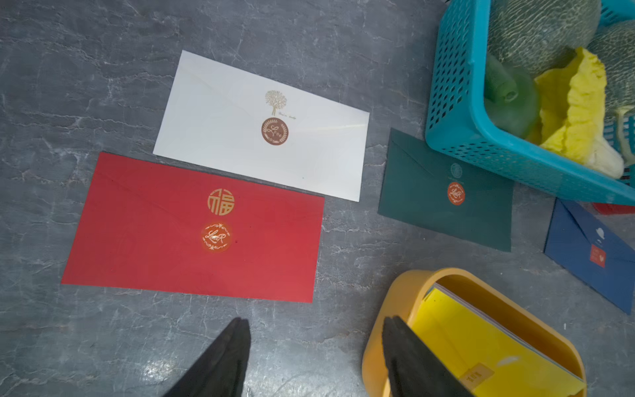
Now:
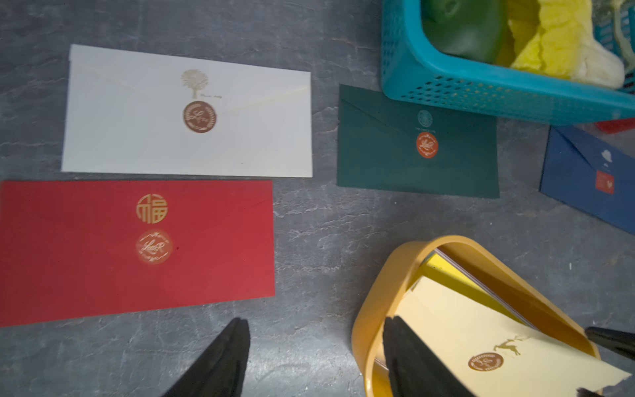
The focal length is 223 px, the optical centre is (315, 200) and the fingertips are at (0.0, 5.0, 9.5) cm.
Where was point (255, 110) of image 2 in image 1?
[320, 135]
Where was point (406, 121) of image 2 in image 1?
[441, 170]
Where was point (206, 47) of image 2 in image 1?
[289, 75]
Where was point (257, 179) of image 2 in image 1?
[313, 194]
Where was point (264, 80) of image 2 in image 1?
[331, 111]
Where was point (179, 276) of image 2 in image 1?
[232, 268]
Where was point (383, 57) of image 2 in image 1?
[430, 113]
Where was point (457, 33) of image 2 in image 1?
[502, 111]
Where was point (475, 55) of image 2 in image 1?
[512, 131]
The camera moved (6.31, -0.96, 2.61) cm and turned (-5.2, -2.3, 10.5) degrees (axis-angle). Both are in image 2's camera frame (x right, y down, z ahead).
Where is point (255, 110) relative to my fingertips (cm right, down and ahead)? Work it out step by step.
Same point in image 1: (320, 135)
Lens distortion: small
With the camera's turn undone = (320, 135) rotated by (5.2, 2.3, -10.5) degrees = (315, 112)
Parallax in x = 315 - 255 = 60 px
Pixels from centre = 315 - 315 = 0 px
Depth = (focal length · move right - pixels from centre · move ahead) / parallax = (223 · 6.31 - 0 · 2.61) / 60 = (1407.13 - 0) / 60 = 1407.13 / 60 = 23.5 cm
Right of the camera ≈ -6.3 cm
Down from the camera ≈ -8.9 cm
Offset = (right, down, depth) - fingertips = (-6.3, -8.9, 23.5) - (0.0, 5.0, 9.5) = (-6.3, -13.9, 14.0) cm
Is that point where the fingertips would close? no
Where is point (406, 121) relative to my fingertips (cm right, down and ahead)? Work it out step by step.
Same point in image 1: (441, 170)
Lens distortion: small
With the camera's turn undone = (441, 170) rotated by (5.2, 2.3, -10.5) degrees = (446, 124)
Parallax in x = 446 - 406 = 40 px
Pixels from centre = 446 - 315 = 131 px
Depth = (focal length · move right - pixels from centre · move ahead) / parallax = (223 · 6.31 - 131 · 2.61) / 40 = (1407.13 - 341.91) / 40 = 1065.22 / 40 = 26.6 cm
Right of the camera ≈ 11.0 cm
Down from the camera ≈ -8.7 cm
Offset = (right, down, depth) - fingertips = (11.0, -8.7, 26.6) - (0.0, 5.0, 9.5) = (11.0, -13.7, 17.1) cm
Is that point where the fingertips would close? no
